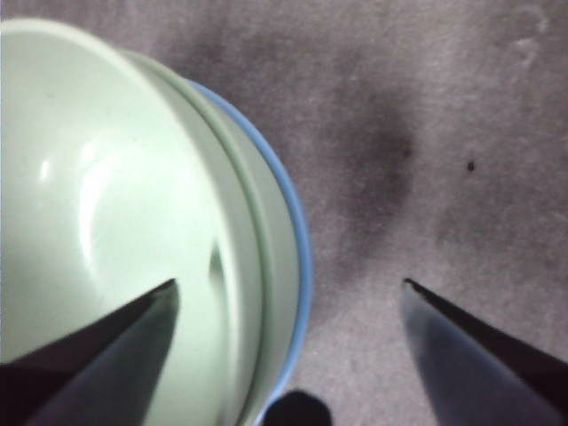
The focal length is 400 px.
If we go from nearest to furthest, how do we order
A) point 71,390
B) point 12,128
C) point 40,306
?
point 71,390, point 12,128, point 40,306

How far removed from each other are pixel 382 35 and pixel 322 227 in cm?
8.2

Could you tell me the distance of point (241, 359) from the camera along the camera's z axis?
86mm

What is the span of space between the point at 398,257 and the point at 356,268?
0.02 metres

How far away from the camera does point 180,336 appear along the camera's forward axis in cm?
16.6

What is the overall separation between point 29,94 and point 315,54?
0.11m

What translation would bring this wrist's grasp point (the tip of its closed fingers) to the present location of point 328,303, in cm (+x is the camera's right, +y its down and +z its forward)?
(1.6, 1.4, 3.8)

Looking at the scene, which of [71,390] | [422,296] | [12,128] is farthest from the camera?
[12,128]

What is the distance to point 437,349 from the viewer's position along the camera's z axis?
4.22 inches

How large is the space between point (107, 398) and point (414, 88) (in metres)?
0.14

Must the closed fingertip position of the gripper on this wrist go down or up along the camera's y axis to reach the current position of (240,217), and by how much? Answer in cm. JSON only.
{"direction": "up", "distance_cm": 2.5}

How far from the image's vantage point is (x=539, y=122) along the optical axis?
0.473ft

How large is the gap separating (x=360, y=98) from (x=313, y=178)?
0.04 meters

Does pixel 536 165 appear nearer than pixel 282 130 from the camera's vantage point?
Yes

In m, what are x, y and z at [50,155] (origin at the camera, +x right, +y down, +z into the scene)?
(-0.092, -0.021, 0.154)

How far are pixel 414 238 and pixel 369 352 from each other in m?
0.05

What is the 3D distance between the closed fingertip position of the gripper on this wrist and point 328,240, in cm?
4.3

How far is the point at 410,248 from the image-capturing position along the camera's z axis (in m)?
0.16

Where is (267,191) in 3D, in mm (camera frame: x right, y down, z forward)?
(-6, -6, 108)

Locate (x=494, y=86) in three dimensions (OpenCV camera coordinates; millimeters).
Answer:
(75, -46, 148)

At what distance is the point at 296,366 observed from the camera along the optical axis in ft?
0.58

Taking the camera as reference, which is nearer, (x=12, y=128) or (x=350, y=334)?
(x=12, y=128)

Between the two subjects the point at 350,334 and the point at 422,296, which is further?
the point at 350,334

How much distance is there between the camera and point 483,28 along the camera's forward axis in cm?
14.9

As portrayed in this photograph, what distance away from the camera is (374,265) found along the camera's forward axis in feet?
0.54

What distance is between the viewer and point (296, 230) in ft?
0.41

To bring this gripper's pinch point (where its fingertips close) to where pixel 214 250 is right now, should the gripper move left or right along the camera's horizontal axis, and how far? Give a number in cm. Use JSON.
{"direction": "left", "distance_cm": 3.1}
